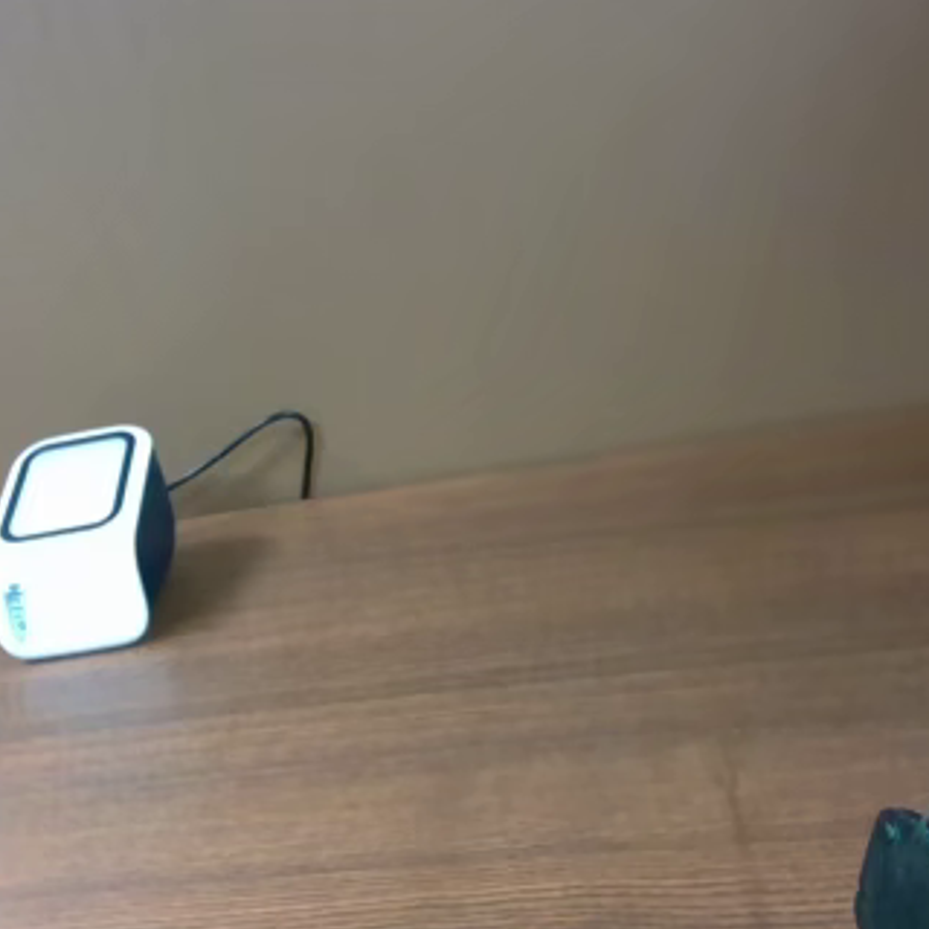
The lateral move that lines the hand up with the scanner @ <76, 544> is 17.8 centimeters to the left.
